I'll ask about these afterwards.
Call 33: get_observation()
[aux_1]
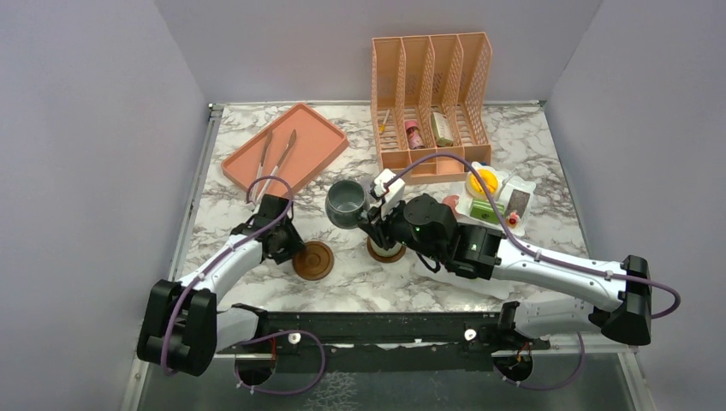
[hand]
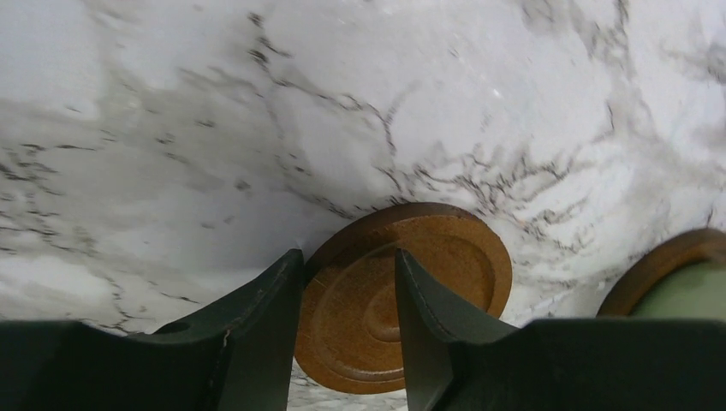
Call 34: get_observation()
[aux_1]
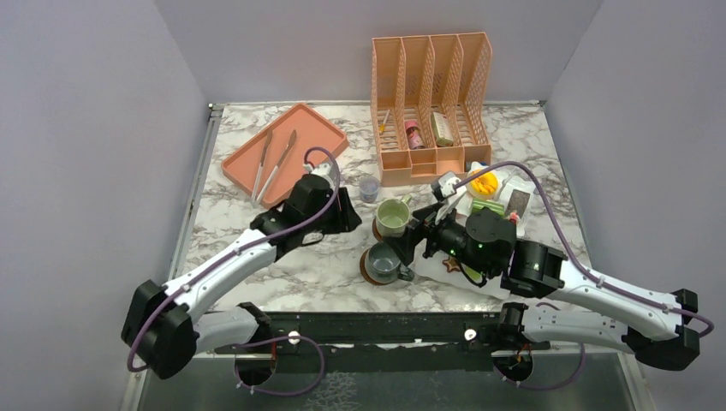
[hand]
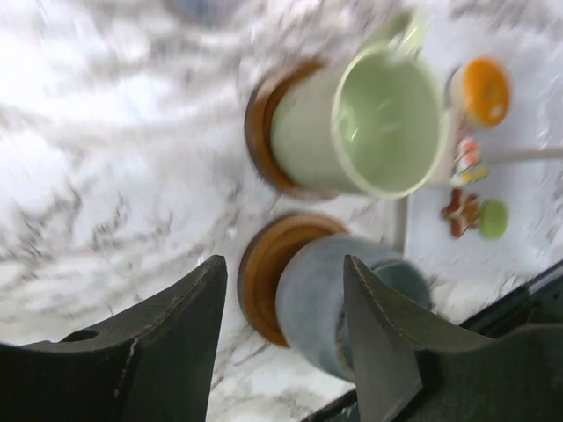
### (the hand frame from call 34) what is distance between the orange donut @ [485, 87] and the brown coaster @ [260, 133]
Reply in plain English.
Somewhere around 9.0 inches.

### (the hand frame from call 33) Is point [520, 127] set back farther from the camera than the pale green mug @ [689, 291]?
no

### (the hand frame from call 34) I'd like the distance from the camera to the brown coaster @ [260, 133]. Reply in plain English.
10.7 inches.

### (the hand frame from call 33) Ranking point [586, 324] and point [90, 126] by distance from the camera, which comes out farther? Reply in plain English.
I think point [90, 126].

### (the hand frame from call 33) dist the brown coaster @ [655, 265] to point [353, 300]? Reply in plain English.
My estimate is 7.4 inches.

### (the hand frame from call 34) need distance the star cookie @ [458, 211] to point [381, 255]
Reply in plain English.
That's roughly 7.1 inches.

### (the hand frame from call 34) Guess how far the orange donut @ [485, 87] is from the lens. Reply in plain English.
Maybe 13.7 inches.

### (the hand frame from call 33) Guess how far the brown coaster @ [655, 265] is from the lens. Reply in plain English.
The depth is 8.6 inches.

